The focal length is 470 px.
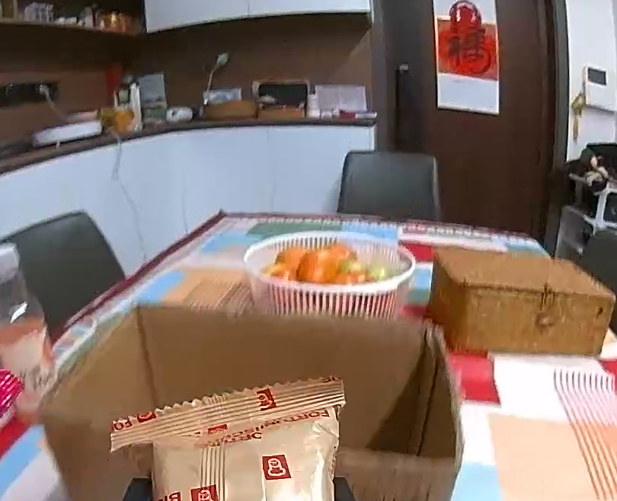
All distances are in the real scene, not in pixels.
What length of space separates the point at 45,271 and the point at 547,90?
2.40 m

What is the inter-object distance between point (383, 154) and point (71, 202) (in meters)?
1.15

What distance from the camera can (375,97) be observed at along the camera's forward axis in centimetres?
219.1

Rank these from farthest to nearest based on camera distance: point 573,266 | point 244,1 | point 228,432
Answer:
point 244,1, point 573,266, point 228,432

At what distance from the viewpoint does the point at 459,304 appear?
1.903ft

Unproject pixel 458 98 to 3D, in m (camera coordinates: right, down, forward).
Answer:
(0.795, -0.825, 2.309)

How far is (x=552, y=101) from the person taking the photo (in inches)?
83.53

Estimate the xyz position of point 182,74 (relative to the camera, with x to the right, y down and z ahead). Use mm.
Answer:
(-615, -958, 2307)

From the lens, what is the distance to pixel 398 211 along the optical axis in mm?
1758

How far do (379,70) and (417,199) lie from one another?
0.81m

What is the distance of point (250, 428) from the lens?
0.10 m

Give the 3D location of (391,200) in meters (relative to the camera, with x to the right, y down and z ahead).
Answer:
(0.317, -0.196, 1.770)

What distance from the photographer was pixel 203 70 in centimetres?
228.3

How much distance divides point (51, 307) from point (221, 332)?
70.3 cm

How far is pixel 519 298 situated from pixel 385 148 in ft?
5.91

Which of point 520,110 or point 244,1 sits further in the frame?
point 520,110

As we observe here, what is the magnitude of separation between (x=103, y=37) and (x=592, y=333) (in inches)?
88.77

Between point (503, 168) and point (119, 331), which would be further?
point (503, 168)

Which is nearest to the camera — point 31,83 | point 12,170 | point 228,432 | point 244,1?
point 228,432

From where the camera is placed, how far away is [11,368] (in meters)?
0.40

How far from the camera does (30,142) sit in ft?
4.80

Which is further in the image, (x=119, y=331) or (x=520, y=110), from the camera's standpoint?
(x=520, y=110)

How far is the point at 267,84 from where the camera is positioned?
2.23 m
